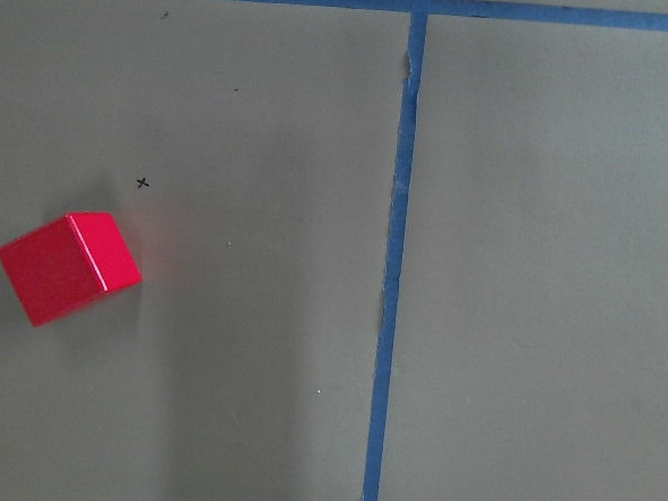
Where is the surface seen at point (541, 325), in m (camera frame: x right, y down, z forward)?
(0.128, 0.046, 0.324)

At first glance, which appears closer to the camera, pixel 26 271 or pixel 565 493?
pixel 26 271

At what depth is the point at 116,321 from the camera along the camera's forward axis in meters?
0.341

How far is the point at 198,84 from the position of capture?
0.325 m

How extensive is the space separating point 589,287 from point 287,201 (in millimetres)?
193

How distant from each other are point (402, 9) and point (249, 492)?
32.0 cm

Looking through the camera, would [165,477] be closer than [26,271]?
No

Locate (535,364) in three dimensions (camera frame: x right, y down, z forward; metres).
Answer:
(0.125, 0.071, 0.326)

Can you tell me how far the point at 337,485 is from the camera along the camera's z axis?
1.115 ft

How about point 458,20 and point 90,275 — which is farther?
point 458,20

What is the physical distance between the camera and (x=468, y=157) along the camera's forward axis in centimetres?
31.8

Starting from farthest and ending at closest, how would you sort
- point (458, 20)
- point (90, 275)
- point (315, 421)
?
1. point (315, 421)
2. point (458, 20)
3. point (90, 275)

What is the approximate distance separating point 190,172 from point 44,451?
212 mm

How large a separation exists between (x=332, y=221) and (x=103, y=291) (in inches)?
5.44

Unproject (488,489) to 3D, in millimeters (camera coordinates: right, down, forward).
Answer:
(98, 151, 334)

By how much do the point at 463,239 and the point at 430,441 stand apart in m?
0.130

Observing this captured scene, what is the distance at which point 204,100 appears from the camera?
1.068 feet

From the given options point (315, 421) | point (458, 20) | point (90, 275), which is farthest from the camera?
point (315, 421)

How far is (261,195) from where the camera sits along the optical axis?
1.077ft

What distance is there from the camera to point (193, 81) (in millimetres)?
325

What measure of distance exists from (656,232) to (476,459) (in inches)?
7.01

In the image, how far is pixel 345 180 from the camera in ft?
1.063

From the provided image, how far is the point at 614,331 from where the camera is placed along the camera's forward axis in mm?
321
